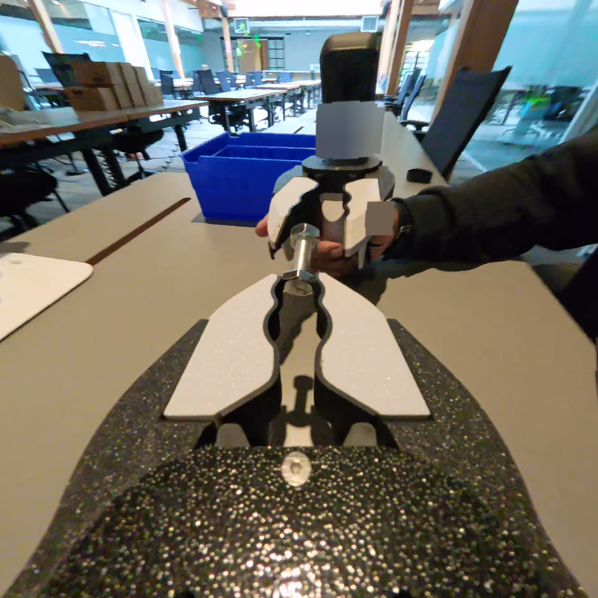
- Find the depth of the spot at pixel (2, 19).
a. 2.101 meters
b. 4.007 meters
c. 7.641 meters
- b.
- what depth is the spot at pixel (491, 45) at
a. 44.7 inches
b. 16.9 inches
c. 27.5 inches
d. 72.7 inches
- a.
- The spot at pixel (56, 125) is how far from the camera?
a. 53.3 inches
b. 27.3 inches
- a.
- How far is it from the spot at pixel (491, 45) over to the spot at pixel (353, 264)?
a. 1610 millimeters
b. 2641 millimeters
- a.
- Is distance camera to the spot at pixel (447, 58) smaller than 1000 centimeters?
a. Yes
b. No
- a.
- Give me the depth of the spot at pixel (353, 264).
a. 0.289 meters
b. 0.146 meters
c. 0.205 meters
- a.
